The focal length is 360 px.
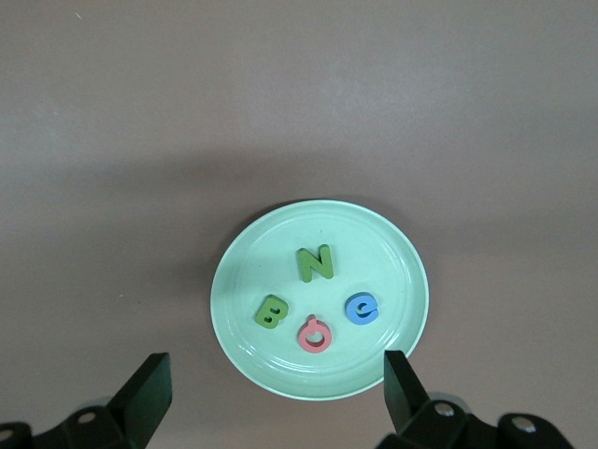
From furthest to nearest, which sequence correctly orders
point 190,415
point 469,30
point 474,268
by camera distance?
point 190,415
point 474,268
point 469,30

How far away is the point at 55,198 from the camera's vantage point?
1.064 feet

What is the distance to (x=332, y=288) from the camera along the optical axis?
1.137 ft

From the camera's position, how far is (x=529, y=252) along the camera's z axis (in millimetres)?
346

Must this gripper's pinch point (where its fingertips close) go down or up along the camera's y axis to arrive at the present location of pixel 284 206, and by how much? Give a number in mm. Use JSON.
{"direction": "up", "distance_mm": 78}

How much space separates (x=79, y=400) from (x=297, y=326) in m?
0.24

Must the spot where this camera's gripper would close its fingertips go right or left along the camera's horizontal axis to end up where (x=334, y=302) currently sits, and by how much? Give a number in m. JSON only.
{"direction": "right", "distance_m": 0.043}

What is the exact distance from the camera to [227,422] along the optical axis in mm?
385

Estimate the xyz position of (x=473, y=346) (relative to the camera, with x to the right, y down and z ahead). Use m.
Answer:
(0.177, 0.124, 0.369)

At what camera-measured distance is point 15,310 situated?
35.0 centimetres

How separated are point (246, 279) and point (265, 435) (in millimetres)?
185

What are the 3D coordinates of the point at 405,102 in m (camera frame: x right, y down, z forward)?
(0.090, -0.106, 0.311)

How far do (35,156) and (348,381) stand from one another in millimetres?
354

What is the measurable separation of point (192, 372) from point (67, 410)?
141mm

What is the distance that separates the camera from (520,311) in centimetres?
36.1

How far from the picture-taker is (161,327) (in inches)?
14.06

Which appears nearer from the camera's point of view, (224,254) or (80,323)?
(224,254)

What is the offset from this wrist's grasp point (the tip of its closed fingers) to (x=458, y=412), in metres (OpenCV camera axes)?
(0.055, -0.007, -0.062)

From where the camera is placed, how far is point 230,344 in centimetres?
33.6

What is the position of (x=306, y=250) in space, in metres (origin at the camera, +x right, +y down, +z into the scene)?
(0.005, 0.022, 0.332)

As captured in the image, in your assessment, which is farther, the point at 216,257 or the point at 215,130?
the point at 216,257

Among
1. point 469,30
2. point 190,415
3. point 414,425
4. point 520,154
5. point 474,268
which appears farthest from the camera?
point 190,415

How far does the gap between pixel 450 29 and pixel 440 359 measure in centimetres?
31.1

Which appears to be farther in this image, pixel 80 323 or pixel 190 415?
pixel 190 415

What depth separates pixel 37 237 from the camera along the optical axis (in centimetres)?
33.3

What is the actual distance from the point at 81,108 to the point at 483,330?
431 millimetres

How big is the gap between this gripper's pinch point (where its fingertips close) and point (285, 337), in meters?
0.20
